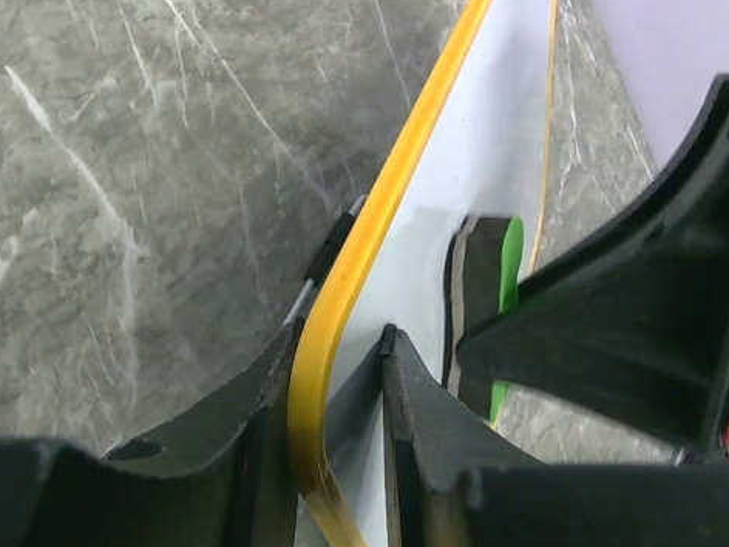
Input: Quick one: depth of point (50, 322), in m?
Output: About 0.264 m.
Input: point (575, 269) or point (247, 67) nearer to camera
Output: I'd say point (575, 269).
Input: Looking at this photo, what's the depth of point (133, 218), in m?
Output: 0.296 m from the camera.
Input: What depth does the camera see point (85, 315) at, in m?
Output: Depth: 0.274 m.
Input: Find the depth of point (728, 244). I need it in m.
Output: I'd estimate 0.154 m.
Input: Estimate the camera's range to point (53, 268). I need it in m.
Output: I'd say 0.268 m.
